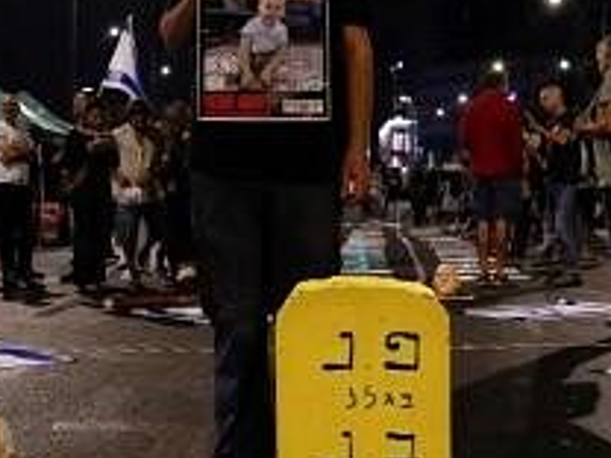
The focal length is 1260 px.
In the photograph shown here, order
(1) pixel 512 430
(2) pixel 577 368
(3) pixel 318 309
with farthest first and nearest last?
(2) pixel 577 368 → (1) pixel 512 430 → (3) pixel 318 309

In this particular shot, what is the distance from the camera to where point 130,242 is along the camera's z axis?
13.8m

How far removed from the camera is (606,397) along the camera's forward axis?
6328 millimetres

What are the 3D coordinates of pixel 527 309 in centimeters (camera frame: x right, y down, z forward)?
(192, 70, 1084)

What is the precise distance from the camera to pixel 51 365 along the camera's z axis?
803cm

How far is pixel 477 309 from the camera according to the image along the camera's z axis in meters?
10.9

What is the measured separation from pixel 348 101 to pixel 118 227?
9.72m

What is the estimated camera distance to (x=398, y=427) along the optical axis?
397 centimetres

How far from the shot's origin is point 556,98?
13024 millimetres

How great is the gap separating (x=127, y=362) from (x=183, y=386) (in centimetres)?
107

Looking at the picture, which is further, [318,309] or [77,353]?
[77,353]

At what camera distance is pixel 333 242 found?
4485mm

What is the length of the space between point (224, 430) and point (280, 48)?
1.34m

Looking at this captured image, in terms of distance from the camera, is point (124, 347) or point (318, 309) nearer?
point (318, 309)

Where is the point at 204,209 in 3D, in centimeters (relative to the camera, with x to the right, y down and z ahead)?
(-36, -7, 448)

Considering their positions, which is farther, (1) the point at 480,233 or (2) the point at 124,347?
(1) the point at 480,233

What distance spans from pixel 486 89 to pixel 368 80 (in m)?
8.88

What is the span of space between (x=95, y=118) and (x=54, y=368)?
6327mm

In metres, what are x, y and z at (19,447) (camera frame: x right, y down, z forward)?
(-1.24, 0.95, 5.54)

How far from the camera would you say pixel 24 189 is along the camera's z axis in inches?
541

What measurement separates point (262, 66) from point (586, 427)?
92.7 inches

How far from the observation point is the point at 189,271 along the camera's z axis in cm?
1638

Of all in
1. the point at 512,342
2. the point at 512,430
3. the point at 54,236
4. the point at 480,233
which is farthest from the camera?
the point at 54,236
